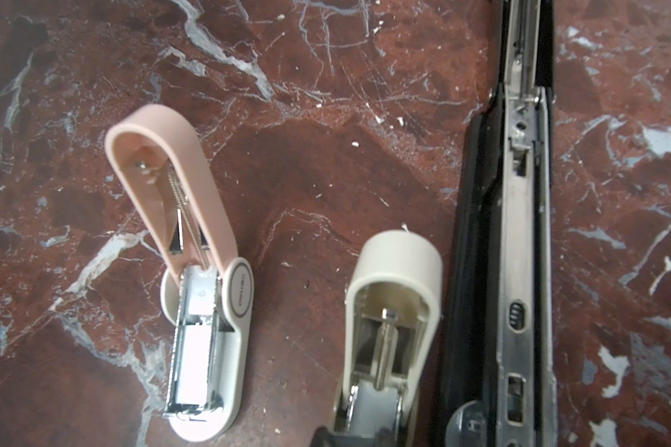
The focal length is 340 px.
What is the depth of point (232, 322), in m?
0.13
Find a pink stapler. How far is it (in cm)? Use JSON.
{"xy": [154, 149], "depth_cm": 10.0}
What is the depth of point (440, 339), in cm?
13.5
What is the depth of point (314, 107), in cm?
17.9
